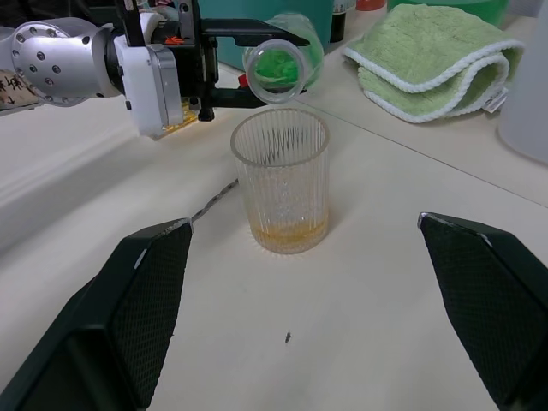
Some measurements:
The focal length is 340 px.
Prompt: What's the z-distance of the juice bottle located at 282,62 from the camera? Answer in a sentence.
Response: Seen from the camera, the juice bottle located at 282,62 lies at a depth of 23.4 cm.

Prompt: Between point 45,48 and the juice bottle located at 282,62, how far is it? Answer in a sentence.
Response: Going straight from the juice bottle located at 282,62 to point 45,48 covers 16.2 cm.

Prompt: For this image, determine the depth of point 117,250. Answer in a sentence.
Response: From the viewpoint of this photo, point 117,250 is 7.1 cm away.

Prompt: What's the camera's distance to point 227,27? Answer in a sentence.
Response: By my estimate, point 227,27 is 23.4 cm from the camera.

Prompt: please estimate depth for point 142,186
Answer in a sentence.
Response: Along the camera's viewing axis, point 142,186 is 34.9 cm out.

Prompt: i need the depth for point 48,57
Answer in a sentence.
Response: From where the picture was taken, point 48,57 is about 23.0 cm away.

